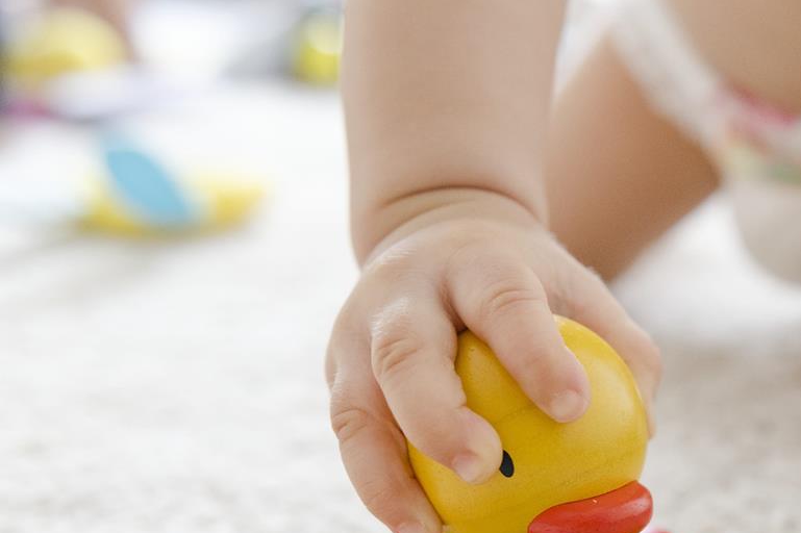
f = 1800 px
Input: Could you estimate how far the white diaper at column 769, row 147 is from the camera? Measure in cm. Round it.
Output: roughly 66 centimetres
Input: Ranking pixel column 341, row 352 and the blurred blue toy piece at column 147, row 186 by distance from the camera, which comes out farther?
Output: the blurred blue toy piece at column 147, row 186
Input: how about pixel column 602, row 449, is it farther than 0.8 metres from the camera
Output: no
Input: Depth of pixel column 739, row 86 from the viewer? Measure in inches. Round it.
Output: roughly 26 inches
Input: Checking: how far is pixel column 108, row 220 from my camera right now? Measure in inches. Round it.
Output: roughly 31 inches
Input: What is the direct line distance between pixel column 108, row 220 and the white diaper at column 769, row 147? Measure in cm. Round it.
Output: roughly 31 centimetres
